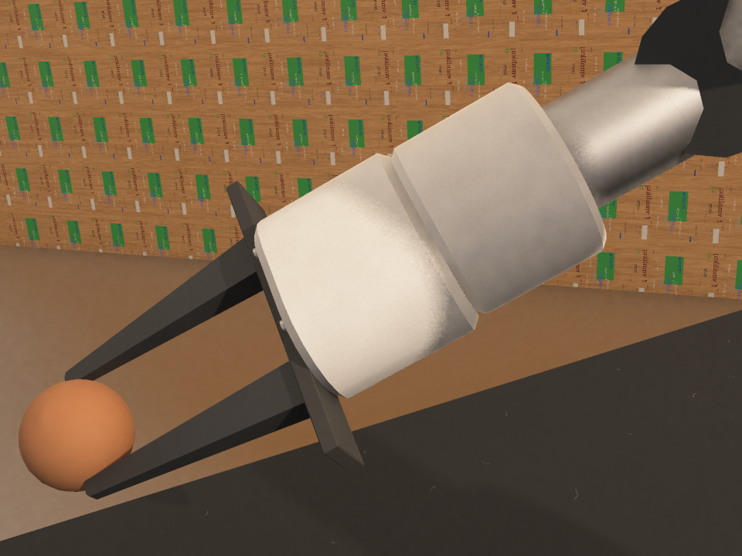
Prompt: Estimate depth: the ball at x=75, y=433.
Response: Approx. 0.32 meters

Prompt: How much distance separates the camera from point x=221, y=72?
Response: Approx. 3.01 meters

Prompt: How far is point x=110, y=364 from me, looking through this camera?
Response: Approx. 0.35 meters

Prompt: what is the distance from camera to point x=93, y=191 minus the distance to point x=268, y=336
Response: Approx. 0.77 meters

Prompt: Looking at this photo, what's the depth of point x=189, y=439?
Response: Approx. 0.32 meters

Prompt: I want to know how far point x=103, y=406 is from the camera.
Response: Approx. 0.33 meters

